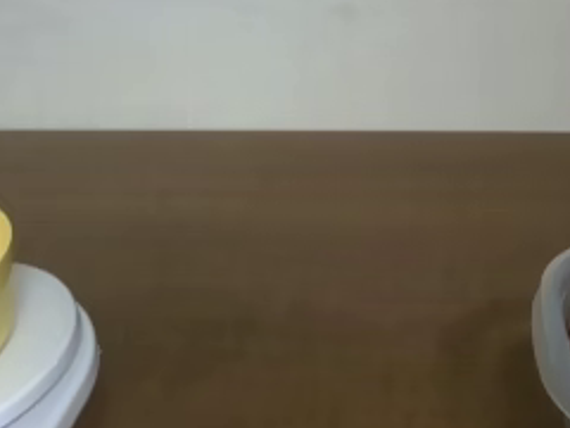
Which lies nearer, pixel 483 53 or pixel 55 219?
pixel 55 219

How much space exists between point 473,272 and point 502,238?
1.65 inches

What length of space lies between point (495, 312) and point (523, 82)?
0.250 meters

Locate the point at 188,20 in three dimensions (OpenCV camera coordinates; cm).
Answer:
(-7.4, -15.2, 61.4)

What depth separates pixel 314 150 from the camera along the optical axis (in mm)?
600

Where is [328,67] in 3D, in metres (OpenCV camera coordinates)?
(0.036, -0.115, 0.610)

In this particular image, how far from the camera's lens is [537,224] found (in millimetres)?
476

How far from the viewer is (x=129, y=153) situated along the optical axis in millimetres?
630

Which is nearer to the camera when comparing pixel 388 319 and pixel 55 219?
pixel 388 319

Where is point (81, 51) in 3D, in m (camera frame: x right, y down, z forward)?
(-0.163, -0.132, 0.645)

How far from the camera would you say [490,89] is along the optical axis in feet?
1.939

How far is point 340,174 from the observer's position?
562mm

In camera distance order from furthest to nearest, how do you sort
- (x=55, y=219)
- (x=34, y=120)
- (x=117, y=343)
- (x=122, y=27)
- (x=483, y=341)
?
(x=34, y=120)
(x=122, y=27)
(x=55, y=219)
(x=117, y=343)
(x=483, y=341)

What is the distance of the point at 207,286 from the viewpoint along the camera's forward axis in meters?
0.449

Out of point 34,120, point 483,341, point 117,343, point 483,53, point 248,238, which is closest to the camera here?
point 483,341

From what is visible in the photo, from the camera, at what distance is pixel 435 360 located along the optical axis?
1.226 feet

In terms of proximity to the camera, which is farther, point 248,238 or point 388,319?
point 248,238

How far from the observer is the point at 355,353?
384mm

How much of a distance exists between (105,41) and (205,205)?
18.8 centimetres

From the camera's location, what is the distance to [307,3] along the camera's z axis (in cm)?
58.9

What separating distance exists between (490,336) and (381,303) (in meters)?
0.063

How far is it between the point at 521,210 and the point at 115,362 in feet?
0.883

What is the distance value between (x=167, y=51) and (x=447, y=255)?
301 mm
